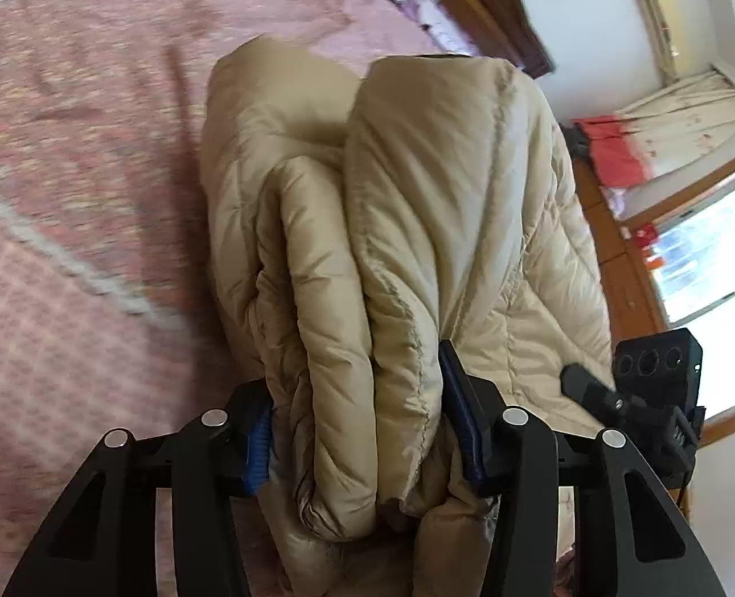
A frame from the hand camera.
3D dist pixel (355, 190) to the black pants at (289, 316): No black pants in this image
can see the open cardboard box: No
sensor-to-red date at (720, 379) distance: Not in the image
